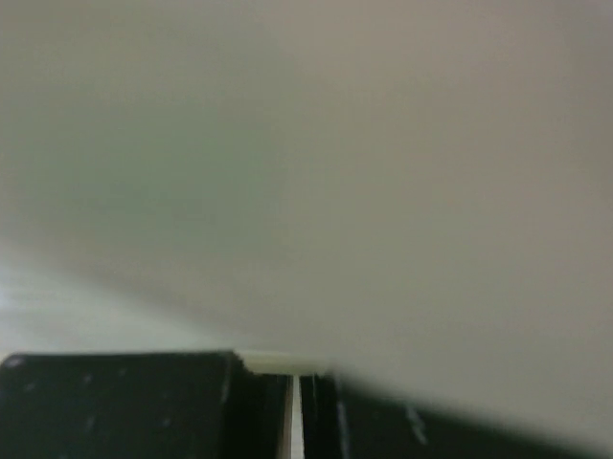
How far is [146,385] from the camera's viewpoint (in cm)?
3.2

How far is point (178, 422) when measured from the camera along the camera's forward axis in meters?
0.030

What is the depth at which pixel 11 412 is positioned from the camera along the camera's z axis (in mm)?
31

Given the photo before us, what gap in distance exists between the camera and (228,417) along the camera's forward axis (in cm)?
3.4

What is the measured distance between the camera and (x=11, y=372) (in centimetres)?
3.2

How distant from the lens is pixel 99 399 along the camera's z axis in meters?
0.031

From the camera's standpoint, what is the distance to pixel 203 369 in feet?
0.108
